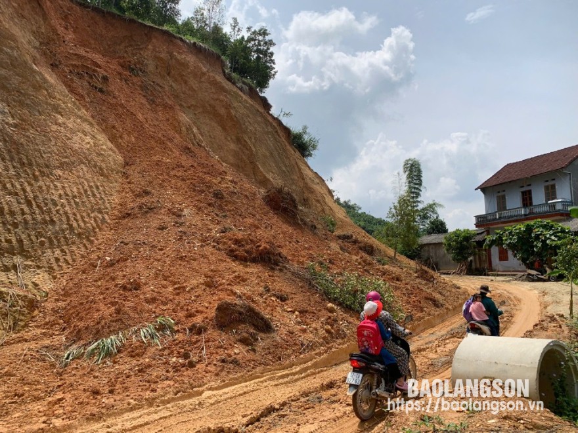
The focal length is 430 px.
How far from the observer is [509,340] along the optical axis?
5016 mm

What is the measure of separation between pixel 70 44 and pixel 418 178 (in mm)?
30981

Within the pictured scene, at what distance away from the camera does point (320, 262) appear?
1170 centimetres

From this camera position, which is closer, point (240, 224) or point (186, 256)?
point (186, 256)

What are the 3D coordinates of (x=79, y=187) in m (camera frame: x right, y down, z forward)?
(-5.21, -0.73, 10.59)

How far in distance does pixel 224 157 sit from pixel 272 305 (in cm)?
1043

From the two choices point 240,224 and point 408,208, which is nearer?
point 240,224

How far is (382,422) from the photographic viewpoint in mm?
4727

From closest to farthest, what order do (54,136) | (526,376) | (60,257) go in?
(526,376)
(60,257)
(54,136)

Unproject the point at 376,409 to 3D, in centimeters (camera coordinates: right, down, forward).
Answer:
(106, 234, 518)

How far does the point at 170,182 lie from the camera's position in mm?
12719

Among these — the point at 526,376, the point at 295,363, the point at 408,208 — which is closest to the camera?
the point at 526,376

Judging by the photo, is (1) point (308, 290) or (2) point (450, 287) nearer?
(1) point (308, 290)

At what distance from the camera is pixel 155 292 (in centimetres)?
782

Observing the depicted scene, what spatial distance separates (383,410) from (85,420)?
11.5 ft

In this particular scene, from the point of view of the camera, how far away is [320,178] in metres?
26.8

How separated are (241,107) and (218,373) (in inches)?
620

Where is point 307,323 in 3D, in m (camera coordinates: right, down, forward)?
(0.36, 2.06, 8.25)

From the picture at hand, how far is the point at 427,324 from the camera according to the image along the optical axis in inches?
431

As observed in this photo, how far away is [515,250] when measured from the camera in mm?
21344

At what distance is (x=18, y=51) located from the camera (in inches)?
478

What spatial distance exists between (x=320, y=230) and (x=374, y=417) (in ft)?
36.5

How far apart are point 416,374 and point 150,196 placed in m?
8.35
